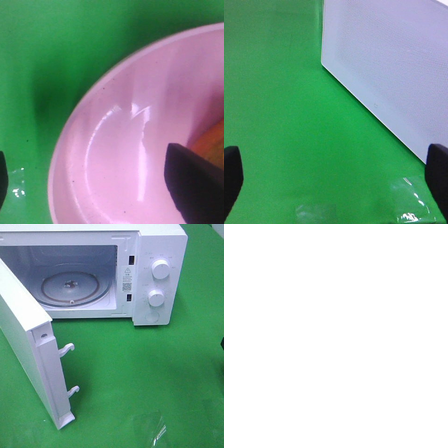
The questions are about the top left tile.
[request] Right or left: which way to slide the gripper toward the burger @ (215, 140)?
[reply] Right
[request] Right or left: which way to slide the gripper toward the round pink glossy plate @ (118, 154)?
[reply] Right
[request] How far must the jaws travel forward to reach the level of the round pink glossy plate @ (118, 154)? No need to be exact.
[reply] Approx. 0.03 m
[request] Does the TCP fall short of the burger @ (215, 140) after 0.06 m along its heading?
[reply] No
